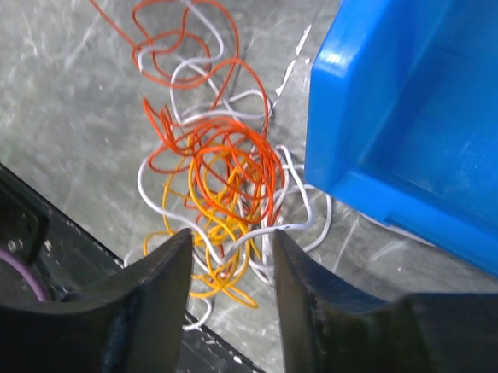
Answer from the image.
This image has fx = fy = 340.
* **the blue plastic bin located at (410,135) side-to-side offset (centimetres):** 9.5 to the right
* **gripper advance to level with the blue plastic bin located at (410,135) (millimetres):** 61
